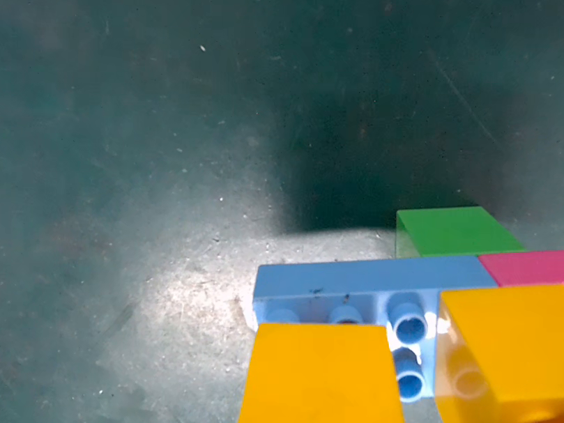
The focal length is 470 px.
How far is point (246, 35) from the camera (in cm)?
14.6
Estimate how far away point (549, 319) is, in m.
0.107
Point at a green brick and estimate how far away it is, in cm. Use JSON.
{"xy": [456, 231], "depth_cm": 15.0}
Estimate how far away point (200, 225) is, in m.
0.167
